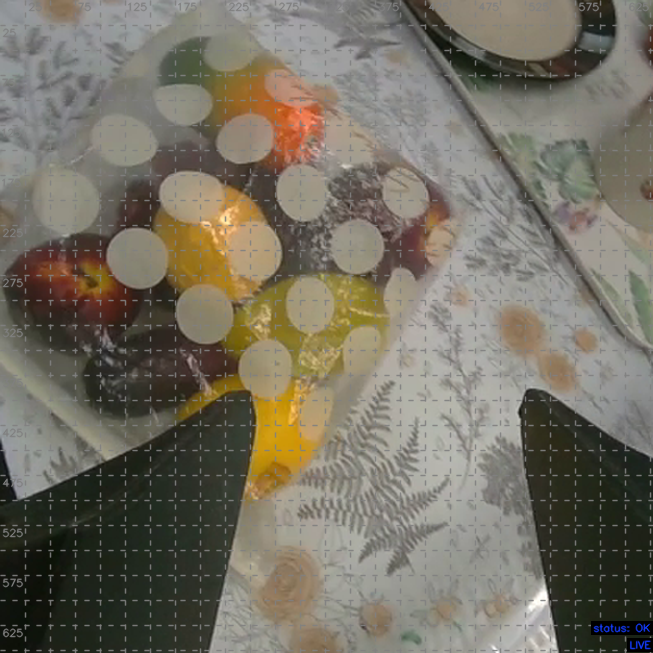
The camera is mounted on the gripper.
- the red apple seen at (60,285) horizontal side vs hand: left
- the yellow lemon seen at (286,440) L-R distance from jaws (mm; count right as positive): -51
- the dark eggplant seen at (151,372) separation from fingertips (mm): 199
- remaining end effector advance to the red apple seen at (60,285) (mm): 129
